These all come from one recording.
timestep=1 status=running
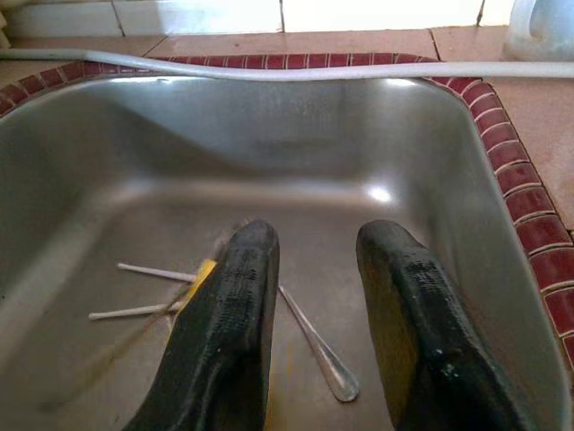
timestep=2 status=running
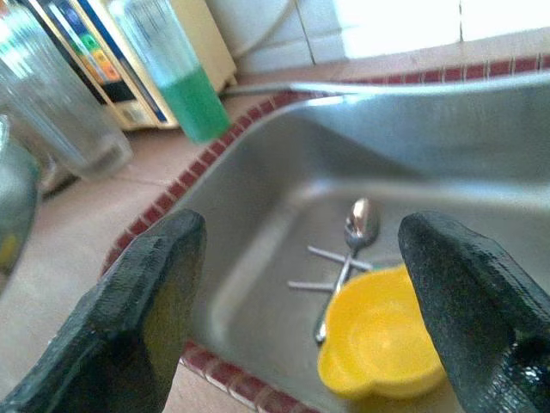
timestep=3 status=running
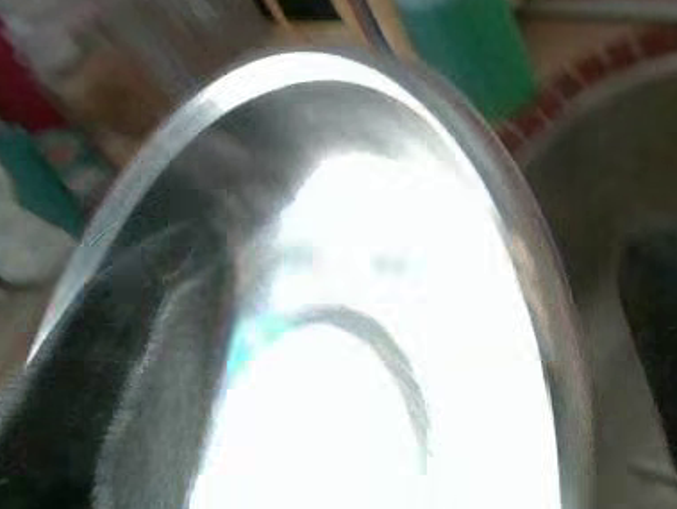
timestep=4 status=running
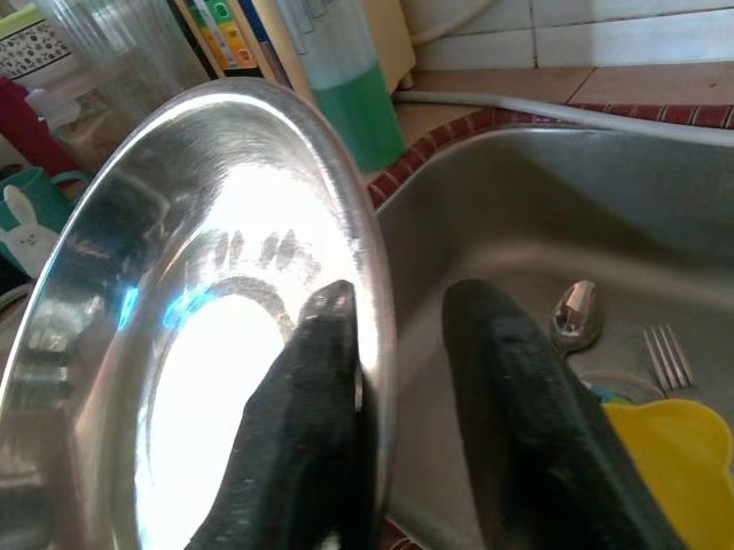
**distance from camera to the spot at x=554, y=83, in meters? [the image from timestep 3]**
about 0.404 m

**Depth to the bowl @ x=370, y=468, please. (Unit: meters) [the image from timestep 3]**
about 0.146 m

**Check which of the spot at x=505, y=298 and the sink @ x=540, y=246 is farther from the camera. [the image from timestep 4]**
the sink @ x=540, y=246

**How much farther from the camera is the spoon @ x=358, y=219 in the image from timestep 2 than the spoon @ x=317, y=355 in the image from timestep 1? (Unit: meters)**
0.153 m

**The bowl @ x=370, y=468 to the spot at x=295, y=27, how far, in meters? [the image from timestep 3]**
about 0.395 m

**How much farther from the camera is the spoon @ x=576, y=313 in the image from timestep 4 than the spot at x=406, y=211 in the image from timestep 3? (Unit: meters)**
0.242 m

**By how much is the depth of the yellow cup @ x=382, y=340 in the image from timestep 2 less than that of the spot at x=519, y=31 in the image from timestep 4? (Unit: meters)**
0.123 m

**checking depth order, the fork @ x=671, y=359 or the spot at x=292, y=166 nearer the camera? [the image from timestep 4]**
the spot at x=292, y=166

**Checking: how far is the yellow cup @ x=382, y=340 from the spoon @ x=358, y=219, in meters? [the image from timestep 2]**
about 0.168 m

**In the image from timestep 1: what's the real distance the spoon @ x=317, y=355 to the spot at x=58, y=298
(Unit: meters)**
about 0.244 m

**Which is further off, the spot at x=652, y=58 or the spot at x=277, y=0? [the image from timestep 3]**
the spot at x=277, y=0

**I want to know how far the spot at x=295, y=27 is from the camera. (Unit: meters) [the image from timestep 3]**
about 0.486 m

